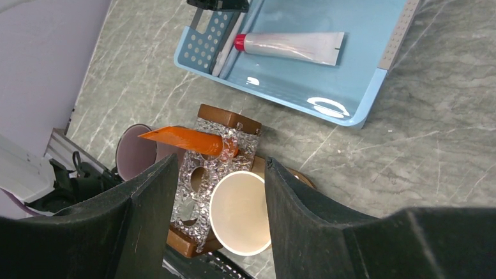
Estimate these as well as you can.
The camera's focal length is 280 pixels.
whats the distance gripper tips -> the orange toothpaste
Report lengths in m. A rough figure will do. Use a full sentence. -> Measured from the fingertips, the orange toothpaste is 0.17 meters away.
